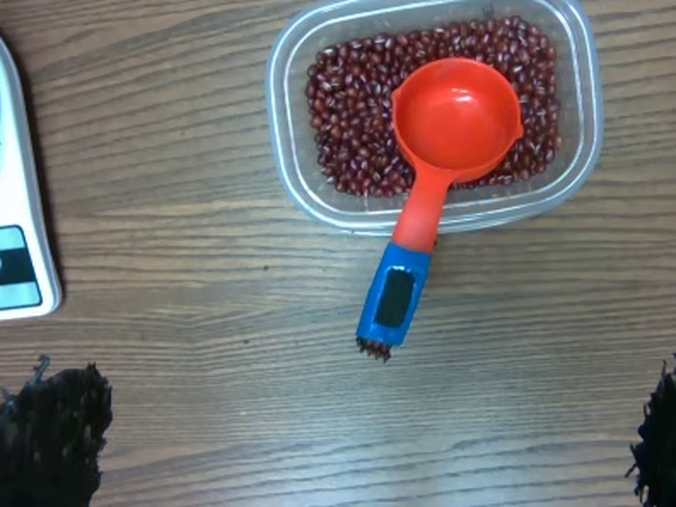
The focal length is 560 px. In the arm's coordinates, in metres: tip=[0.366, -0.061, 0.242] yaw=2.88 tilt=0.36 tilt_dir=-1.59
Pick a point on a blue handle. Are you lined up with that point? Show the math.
Blue handle: at (393, 299)
Where the gripper would land: (417, 243)
Error right in the picture ≈ -0.010 m
Error up in the picture ≈ -0.025 m
Picture right, in the arm's axes = (cos(yaw), sin(yaw)) = (cos(2.88), sin(2.88)) = (-0.966, 0.259)
Picture up, in the arm's axes = (-sin(yaw), cos(yaw)) = (-0.259, -0.966)
Move = error right * picture right + error up * picture up = -0.010 * (-0.966, 0.259) + (-0.025) * (-0.259, -0.966) = (0.016, 0.022) m
Target = tip + move = (0.366, -0.061) + (0.016, 0.022) = (0.382, -0.039) m
Length of the move = sqrt(0.016^2 + 0.022^2) = 0.027 m
Lined up (within 0.02 m)? 0.027 >= 0.02, so no
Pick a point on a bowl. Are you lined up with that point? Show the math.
Bowl: at (408, 4)
Where the gripper would land: (417, 243)
Error right in the picture ≈ -0.006 m
Error up in the picture ≈ 0.115 m
Picture right, in the arm's axes = (cos(yaw), sin(yaw)) = (cos(2.88), sin(2.88)) = (-0.966, 0.259)
Picture up, in the arm's axes = (-sin(yaw), cos(yaw)) = (-0.259, -0.966)
Move = error right * picture right + error up * picture up = -0.006 * (-0.966, 0.259) + 0.115 * (-0.259, -0.966) = (-0.024, -0.113) m
Target = tip + move = (0.366, -0.061) + (-0.024, -0.113) = (0.342, -0.174) m
Length of the move = sqrt((-0.024)^2 + (-0.113)^2) = 0.116 m
Lined up (within 0.02 m)? 0.116 >= 0.02, so no
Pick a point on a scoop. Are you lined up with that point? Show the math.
Scoop: at (458, 106)
Where the gripper would land: (417, 243)
Error right in the picture ≈ 0.020 m
Error up in the picture ≈ 0.066 m
Picture right, in the arm's axes = (cos(yaw), sin(yaw)) = (cos(2.88), sin(2.88)) = (-0.966, 0.259)
Picture up, in the arm's axes = (-sin(yaw), cos(yaw)) = (-0.259, -0.966)
Move = error right * picture right + error up * picture up = 0.020 * (-0.966, 0.259) + 0.066 * (-0.259, -0.966) = (-0.036, -0.059) m
Target = tip + move = (0.366, -0.061) + (-0.036, -0.059) = (0.330, -0.120) m
Length of the move = sqrt((-0.036)^2 + (-0.059)^2) = 0.069 m
Lined up (within 0.02 m)? 0.069 >= 0.02, so no
